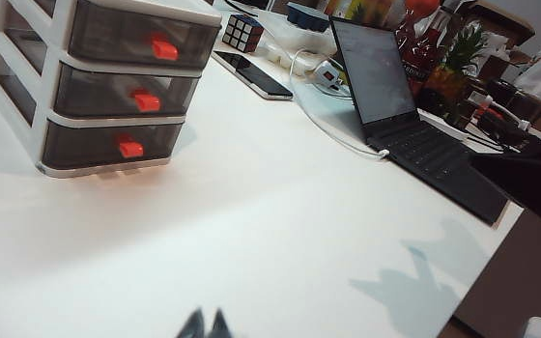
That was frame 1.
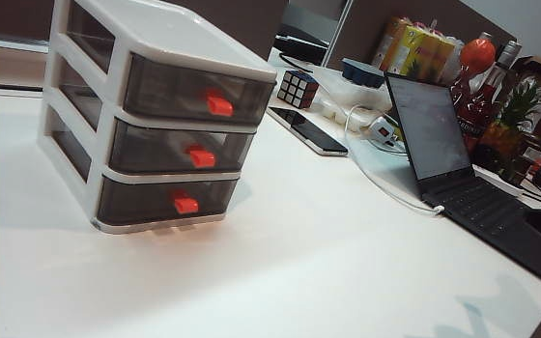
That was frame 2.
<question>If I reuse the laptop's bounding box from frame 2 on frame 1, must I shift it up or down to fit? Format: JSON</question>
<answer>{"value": "up"}</answer>
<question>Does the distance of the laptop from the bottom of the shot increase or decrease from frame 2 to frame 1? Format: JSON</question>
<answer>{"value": "increase"}</answer>
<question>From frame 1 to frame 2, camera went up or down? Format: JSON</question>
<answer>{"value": "up"}</answer>
